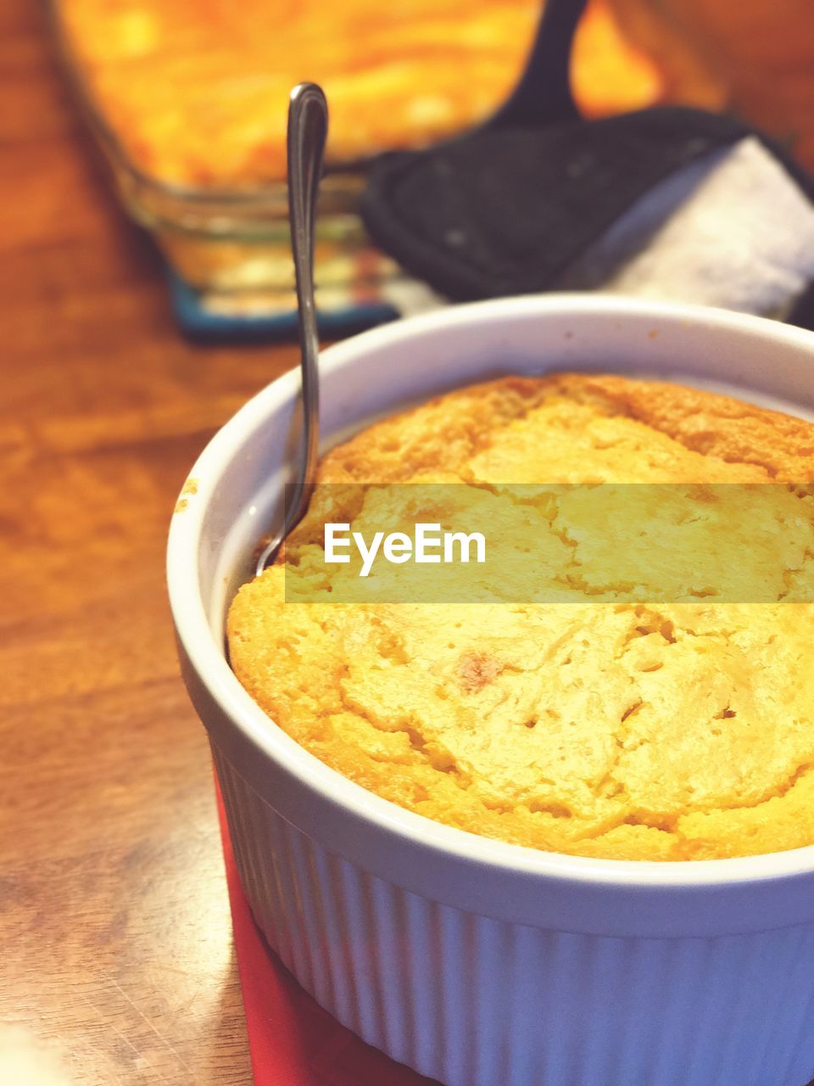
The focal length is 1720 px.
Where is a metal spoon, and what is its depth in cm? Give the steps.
Location: (303, 252)
Endpoints: (259, 573), (307, 82)
Apparent span = √((307 − 259)² + (573 − 82)²) = 493 px
Physical span ≈ 13.5 cm
Depth = focal length × physical span ÷ apparent span = 1720 × 13.5 ÷ 493 = 47.1 cm
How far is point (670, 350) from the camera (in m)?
0.510
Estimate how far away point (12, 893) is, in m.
0.474
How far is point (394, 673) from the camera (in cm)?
43.7
